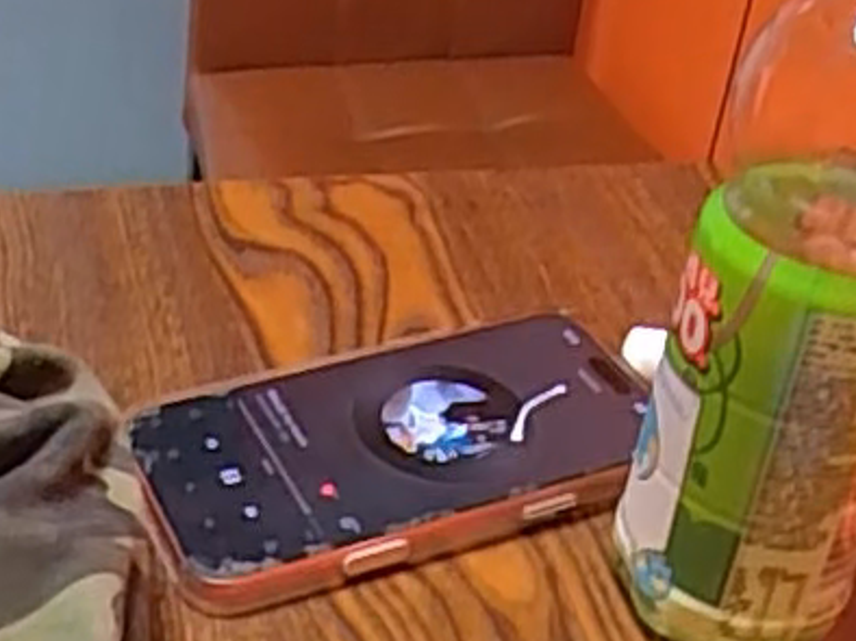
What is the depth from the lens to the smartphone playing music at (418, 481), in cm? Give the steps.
Opposite edges: (154, 520), (642, 382)
True size across the line of sight ~ 15.5 cm
Apparent size = sqrt((642 - 154)**2 + (520 - 382)**2) = 507 px
Focal length ~ 1400 px
Depth = focal length * true size / apparent size = 1400 * 15.5 / 507 = 42.8 cm
